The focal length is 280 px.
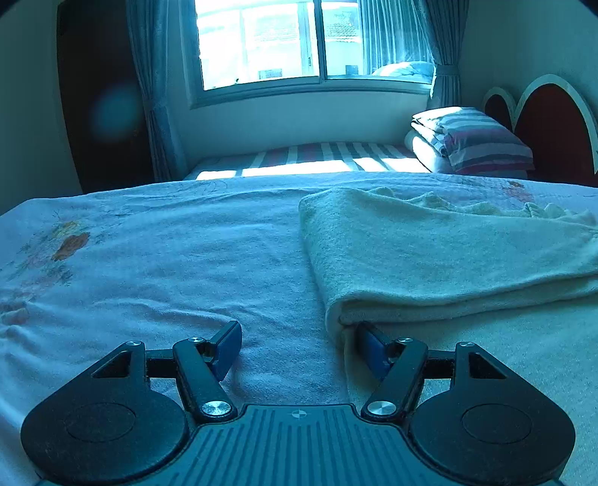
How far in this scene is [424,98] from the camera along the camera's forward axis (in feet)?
5.127

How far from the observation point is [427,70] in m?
1.687

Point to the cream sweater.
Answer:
(431, 259)

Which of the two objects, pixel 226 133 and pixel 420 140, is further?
pixel 226 133

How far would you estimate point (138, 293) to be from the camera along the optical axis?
19.5 centimetres

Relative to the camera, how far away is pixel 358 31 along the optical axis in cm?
204.2

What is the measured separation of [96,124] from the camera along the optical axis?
1.594 m

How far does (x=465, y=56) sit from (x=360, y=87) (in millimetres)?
785

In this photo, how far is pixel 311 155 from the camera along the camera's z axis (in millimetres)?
1560

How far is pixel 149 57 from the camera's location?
1282 mm

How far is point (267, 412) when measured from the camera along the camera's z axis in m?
0.062

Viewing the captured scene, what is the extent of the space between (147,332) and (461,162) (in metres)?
1.268

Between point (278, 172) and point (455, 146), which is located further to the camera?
point (278, 172)

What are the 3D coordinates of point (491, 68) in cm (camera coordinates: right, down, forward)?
(128.5, -120.4, 129.1)

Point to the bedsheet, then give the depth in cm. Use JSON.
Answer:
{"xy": [156, 270], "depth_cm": 22.0}

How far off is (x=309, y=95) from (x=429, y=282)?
5.692 feet

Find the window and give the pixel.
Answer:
[311,44]

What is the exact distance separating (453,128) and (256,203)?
4.010 feet

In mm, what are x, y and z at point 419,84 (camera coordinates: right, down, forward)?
(793, -1066, 1534)

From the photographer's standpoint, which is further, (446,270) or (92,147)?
(92,147)
